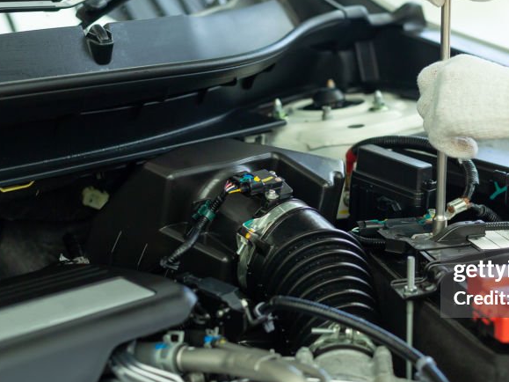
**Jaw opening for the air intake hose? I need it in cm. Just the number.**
9.6

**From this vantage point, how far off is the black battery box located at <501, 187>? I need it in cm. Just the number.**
123.4

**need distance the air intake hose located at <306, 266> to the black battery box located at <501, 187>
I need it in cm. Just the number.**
24.1

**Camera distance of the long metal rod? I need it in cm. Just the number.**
112.7

